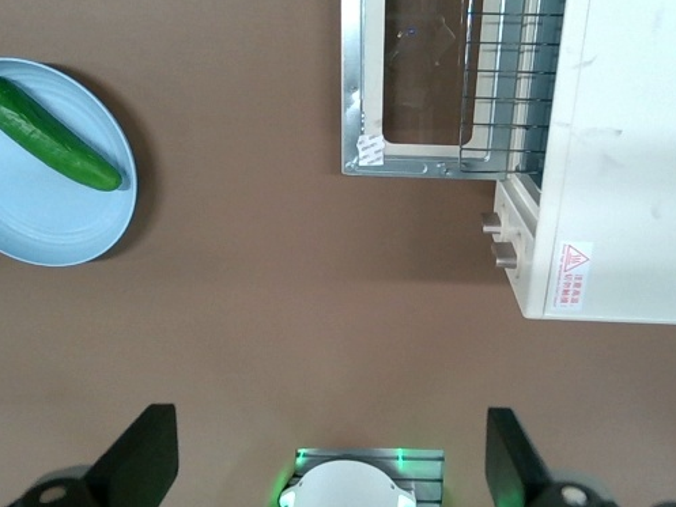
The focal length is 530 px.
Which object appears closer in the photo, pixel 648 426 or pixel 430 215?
pixel 430 215

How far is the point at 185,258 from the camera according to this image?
0.623m

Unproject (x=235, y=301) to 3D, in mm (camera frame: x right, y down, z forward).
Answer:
(-121, 56, 640)

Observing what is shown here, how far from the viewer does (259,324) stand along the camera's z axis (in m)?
0.649

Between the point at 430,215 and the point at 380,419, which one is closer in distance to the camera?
the point at 430,215

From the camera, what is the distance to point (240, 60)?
52.7 centimetres

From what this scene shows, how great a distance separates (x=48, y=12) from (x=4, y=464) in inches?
24.53

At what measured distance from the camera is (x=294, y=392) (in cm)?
68.6

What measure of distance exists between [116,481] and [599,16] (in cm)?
32.9

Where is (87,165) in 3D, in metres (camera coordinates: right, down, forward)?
(-0.256, -0.092, 0.551)

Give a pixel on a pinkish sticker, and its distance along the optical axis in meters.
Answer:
(571, 276), 0.363 meters

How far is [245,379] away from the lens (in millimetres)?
686

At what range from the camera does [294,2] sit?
50.1 centimetres

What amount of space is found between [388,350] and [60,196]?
415 millimetres

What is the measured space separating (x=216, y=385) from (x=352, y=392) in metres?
0.175

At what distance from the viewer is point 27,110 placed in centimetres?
53.8

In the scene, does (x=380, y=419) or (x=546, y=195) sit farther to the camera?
(x=380, y=419)

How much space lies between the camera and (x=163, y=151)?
573 mm
